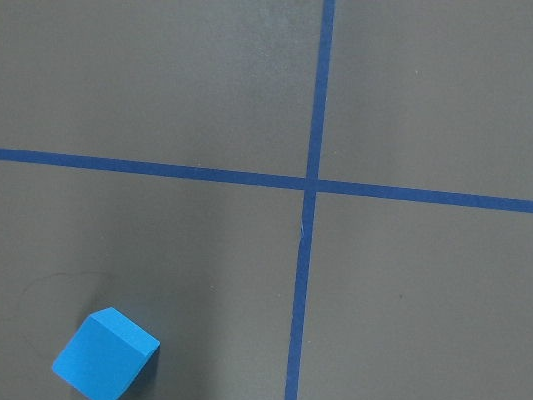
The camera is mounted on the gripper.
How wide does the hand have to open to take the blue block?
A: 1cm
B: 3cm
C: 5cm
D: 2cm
C: 5cm
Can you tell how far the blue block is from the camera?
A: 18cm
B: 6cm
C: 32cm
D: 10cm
C: 32cm
